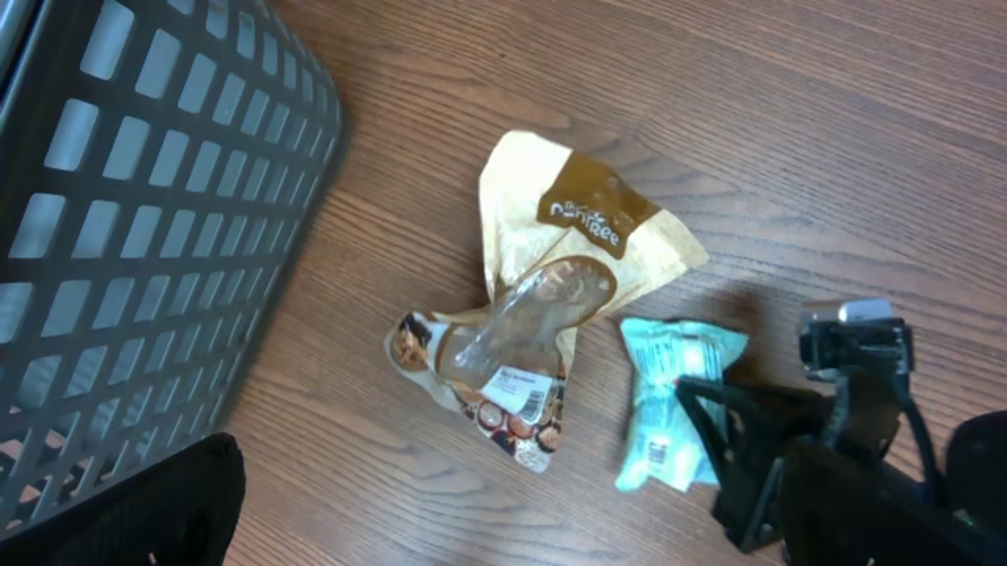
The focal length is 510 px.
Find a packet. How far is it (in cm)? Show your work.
Location: (586, 246)
Edge pixels: (448, 408), (619, 178)
Size in pixels = sqrt((619 - 448)^2 + (408 - 178)^2) = 287 px
Real size ≈ 19.3 cm
Distance from the camera = focal length * real size / size in pixels = 510 * 19.3 / 287 = 34.3 cm
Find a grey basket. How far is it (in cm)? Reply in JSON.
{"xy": [173, 124], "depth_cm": 23.4}
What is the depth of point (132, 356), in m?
0.287
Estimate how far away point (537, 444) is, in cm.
34.7
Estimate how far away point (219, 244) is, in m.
0.311
